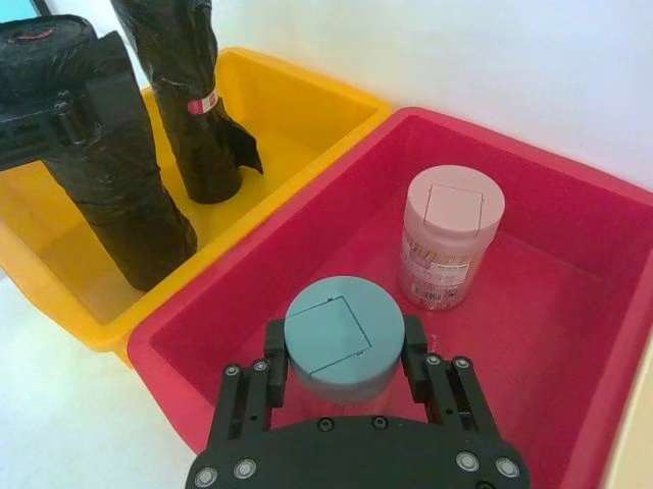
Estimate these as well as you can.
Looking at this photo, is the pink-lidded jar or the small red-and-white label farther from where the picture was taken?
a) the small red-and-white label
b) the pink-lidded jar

a

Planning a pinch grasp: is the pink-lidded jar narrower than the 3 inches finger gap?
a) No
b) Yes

b

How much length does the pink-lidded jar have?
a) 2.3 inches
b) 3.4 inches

b

